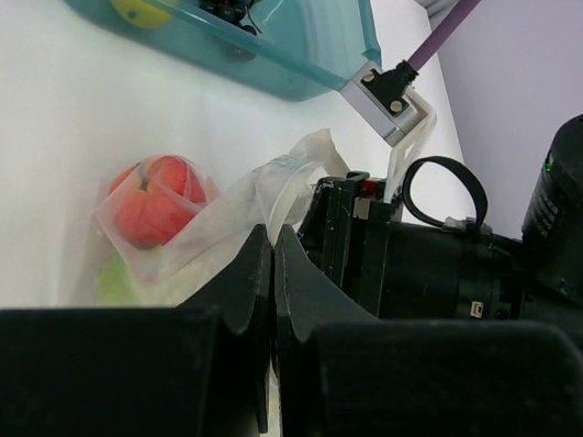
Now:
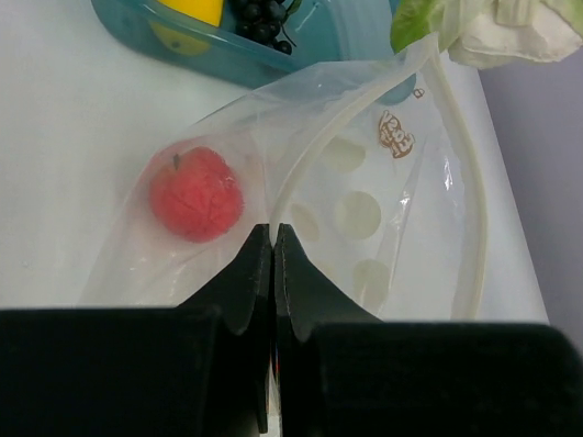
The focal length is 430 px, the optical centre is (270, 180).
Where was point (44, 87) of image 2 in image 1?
out of view
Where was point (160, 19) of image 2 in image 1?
out of view
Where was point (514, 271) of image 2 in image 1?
hidden
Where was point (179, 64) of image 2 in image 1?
[137, 38]
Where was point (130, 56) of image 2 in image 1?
[83, 25]
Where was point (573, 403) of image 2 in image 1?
on the gripper
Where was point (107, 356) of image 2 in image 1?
on the gripper
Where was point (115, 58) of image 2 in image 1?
[67, 25]
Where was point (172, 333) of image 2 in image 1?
on the gripper
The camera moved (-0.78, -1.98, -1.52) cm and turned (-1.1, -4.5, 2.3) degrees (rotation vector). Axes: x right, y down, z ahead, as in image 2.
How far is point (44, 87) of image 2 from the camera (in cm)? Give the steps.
Match in image 1: out of view, so can't triangulate
Estimated depth ≈ 31.7 cm
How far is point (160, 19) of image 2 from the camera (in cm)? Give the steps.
Match in image 1: out of view, so can't triangulate
Estimated depth ≈ 30.1 cm
